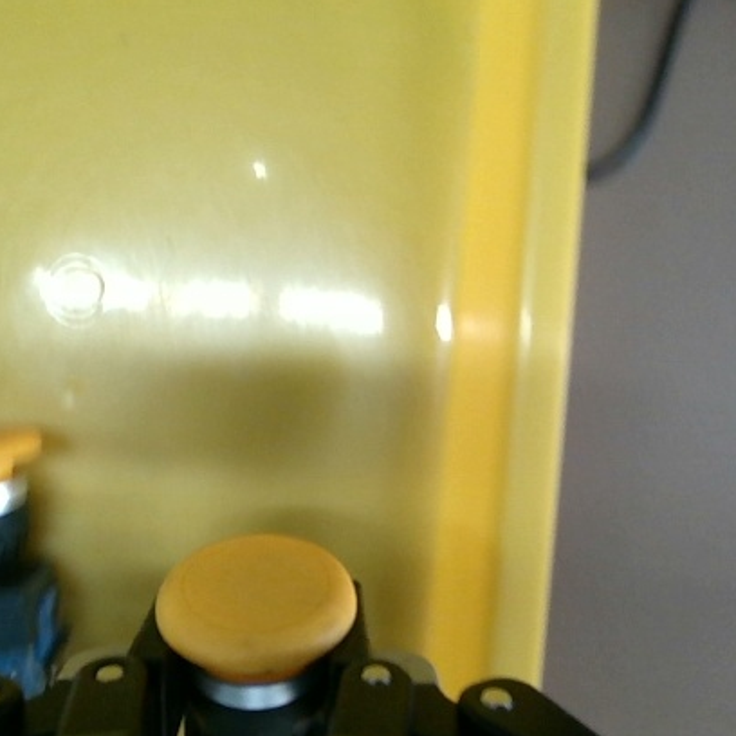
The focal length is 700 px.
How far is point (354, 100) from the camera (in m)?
0.20
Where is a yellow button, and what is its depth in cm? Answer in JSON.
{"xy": [253, 607], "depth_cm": 12.9}
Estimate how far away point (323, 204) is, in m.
0.20
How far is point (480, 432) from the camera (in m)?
0.20
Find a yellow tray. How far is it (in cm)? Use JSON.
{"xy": [208, 206], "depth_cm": 19.9}
